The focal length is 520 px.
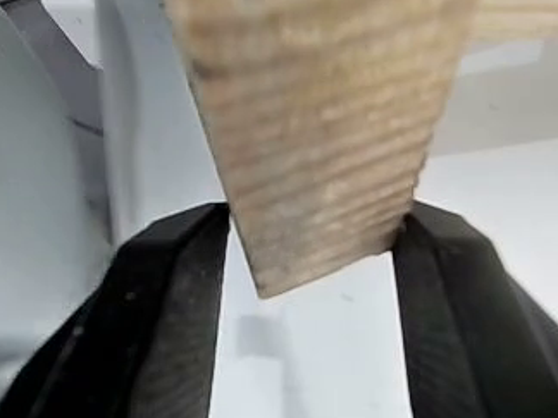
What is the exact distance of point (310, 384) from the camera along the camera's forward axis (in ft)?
0.620

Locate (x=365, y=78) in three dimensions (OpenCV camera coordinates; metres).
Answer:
(0.010, -0.015, 0.060)

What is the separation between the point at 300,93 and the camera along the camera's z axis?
60 mm

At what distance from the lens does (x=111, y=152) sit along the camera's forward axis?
290mm

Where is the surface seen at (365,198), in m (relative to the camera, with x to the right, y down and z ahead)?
(0.014, -0.002, 0.080)

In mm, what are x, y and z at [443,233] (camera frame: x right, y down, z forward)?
(25, 4, 77)

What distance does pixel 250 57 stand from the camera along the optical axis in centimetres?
5.5

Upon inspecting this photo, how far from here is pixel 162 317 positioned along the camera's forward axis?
0.068 metres

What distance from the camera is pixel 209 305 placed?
3.45 inches

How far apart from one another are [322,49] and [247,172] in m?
0.021

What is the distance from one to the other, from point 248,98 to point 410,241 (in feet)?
0.137

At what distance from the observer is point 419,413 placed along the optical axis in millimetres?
78

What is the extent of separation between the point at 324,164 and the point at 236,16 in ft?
0.083

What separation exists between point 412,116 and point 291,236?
0.096 ft

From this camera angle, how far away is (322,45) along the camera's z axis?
0.055m

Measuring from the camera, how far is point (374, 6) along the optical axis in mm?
53

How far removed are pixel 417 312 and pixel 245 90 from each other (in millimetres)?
44
